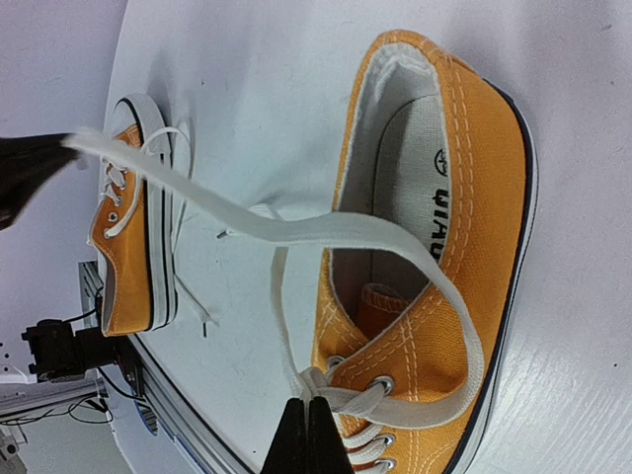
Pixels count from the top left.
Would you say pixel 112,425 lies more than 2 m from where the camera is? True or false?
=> False
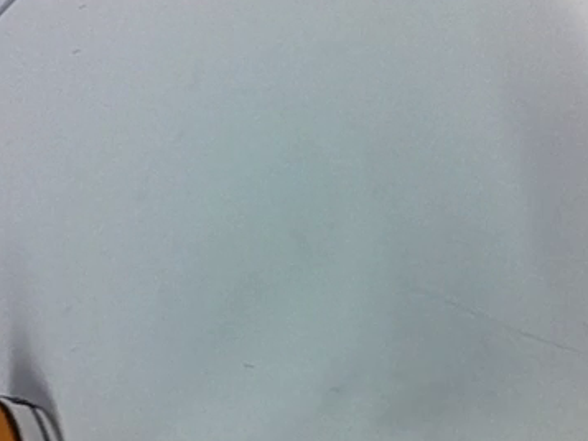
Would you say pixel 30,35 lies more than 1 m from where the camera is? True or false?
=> False
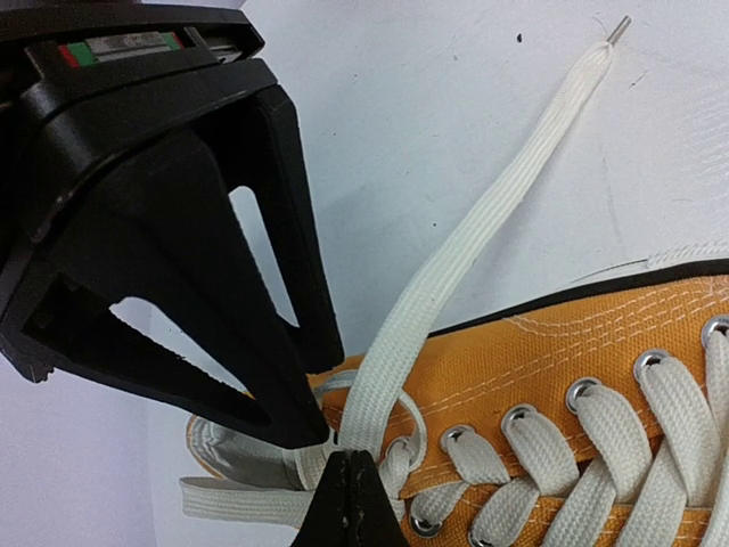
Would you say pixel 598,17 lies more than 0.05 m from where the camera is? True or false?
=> True
